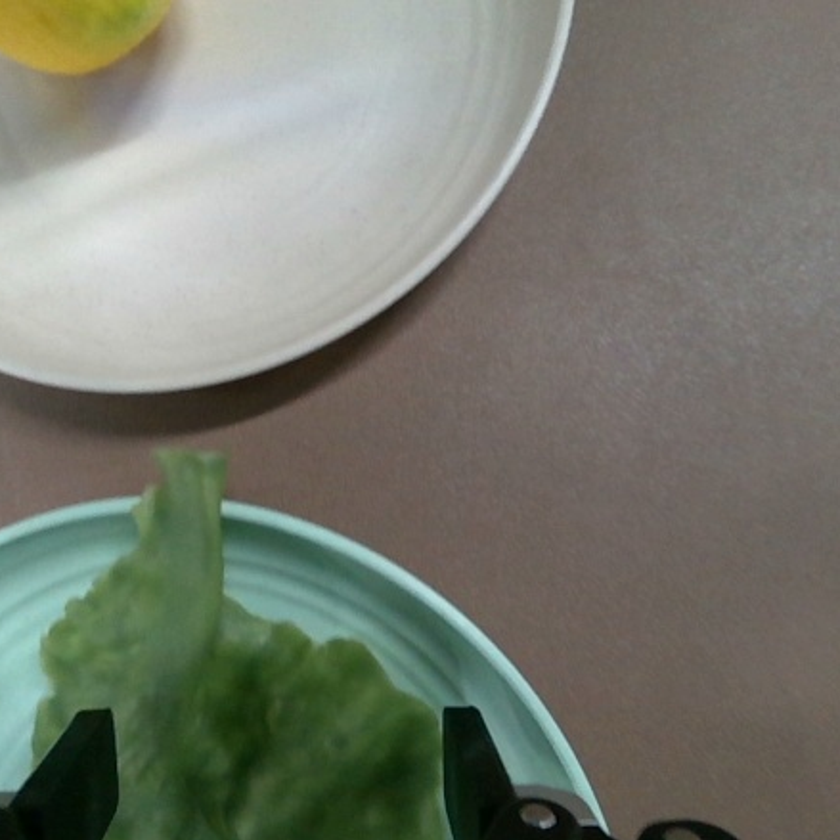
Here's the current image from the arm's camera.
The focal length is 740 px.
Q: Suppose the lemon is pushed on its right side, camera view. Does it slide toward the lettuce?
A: No
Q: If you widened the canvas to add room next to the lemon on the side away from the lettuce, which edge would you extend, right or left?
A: Left
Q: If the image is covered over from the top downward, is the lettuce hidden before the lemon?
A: No
